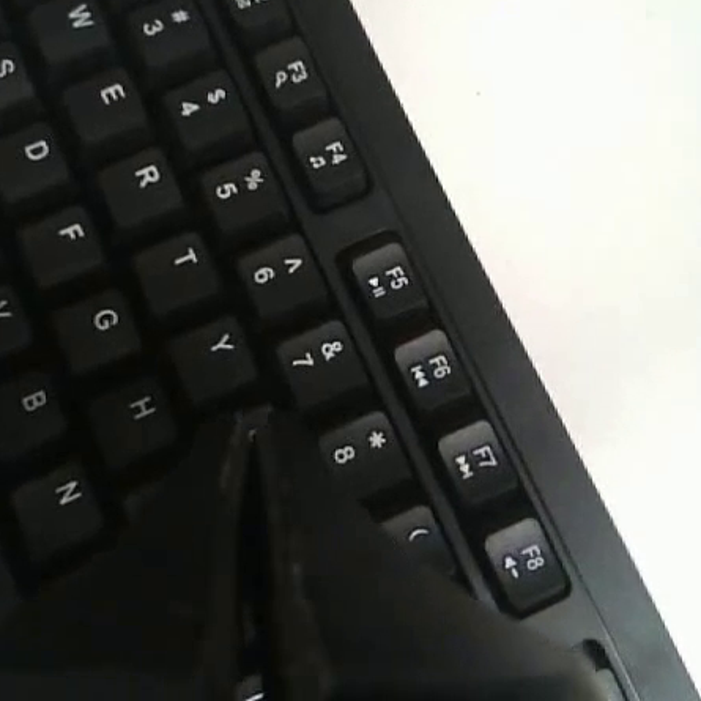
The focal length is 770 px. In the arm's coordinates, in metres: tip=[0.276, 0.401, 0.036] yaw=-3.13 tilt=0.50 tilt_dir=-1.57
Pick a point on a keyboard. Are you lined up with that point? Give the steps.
Keyboard: at (82, 200)
Where the gripper would land: (246, 491)
Offset right in the picture: about -0.033 m
Offset up in the picture: about 0.056 m
Picture right, in the arm's axes = (cos(yaw), sin(yaw)) = (cos(-3.13), sin(-3.13)) = (-1.000, -0.012)
Picture up, in the arm's axes = (-sin(yaw), cos(yaw)) = (0.012, -1.000)
Move = offset right * picture right + offset up * picture up = -0.033 * (-1.000, -0.012) + 0.056 * (0.012, -1.000) = (0.034, -0.056) m
Goal = tip + move = (0.276, 0.401) + (0.034, -0.056) = (0.310, 0.345) m
Length of the move = sqrt(0.034^2 + (-0.056)^2) = 0.066 m
Lined up (within 0.02 m)? 0.066 >= 0.02, so no
